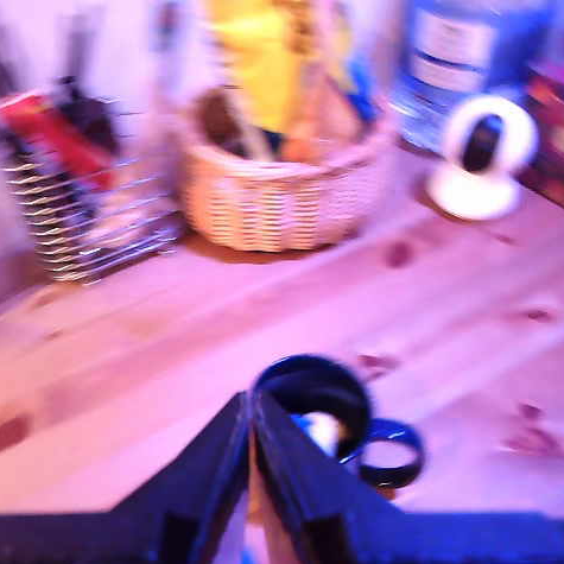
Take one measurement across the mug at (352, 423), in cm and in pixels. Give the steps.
Real span ~ 12.2 cm
Edges: (279, 361), (416, 476)
Apparent span = sqrt((416 - 279)**2 + (476 - 361)**2) = 179 px
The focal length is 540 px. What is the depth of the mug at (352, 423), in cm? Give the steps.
Depth = focal length * real span / apparent span = 540 * 12.2 / 179 = 36.8 cm
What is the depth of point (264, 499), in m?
0.109
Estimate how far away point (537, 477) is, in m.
0.394
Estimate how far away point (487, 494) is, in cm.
38.9
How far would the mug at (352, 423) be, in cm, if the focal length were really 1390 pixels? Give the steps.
Depth = focal length * real span / apparent span = 1390 * 12.2 / 179 = 94.7 cm
